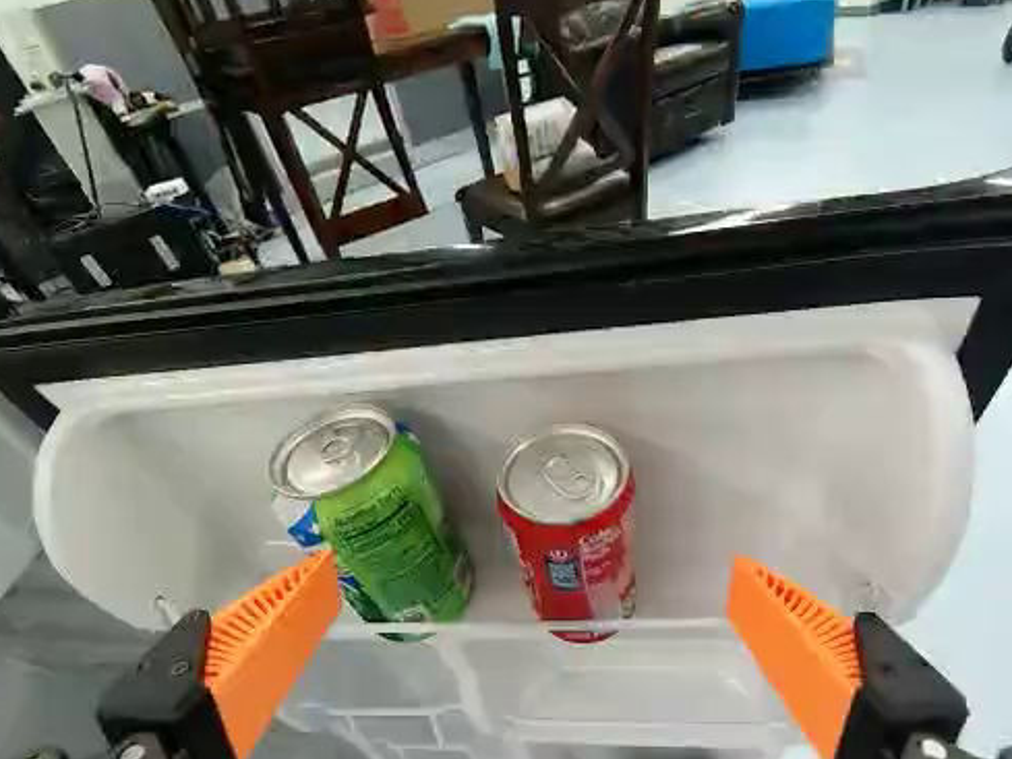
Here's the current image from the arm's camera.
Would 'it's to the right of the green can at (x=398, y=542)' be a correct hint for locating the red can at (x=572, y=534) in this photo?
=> Yes.
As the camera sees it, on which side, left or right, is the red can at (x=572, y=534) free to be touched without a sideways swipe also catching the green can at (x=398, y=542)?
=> Right.
